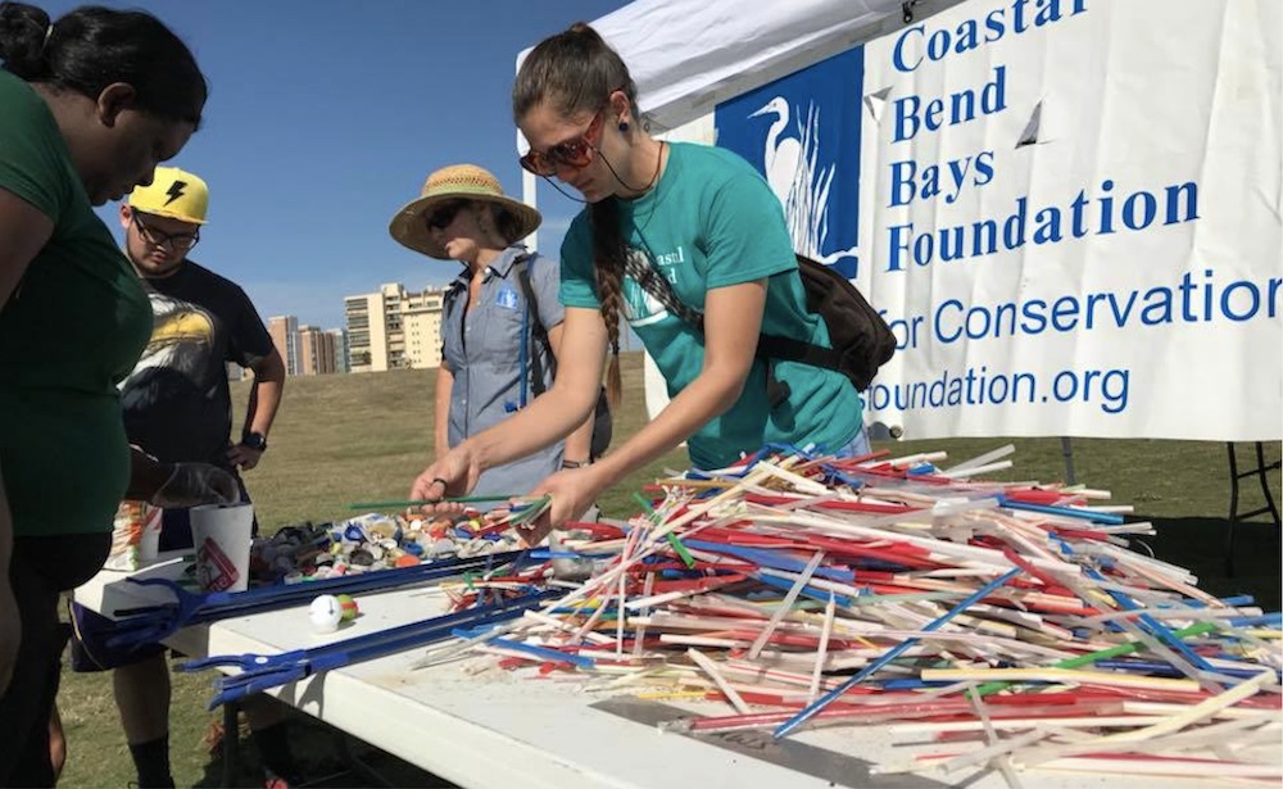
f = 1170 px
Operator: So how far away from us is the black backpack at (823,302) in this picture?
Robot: 1.97 m
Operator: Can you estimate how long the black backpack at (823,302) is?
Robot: 0.47 m
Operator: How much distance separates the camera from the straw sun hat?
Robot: 2.82 m
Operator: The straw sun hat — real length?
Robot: 0.35 m
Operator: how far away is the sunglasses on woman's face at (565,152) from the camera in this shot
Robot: 1.80 m
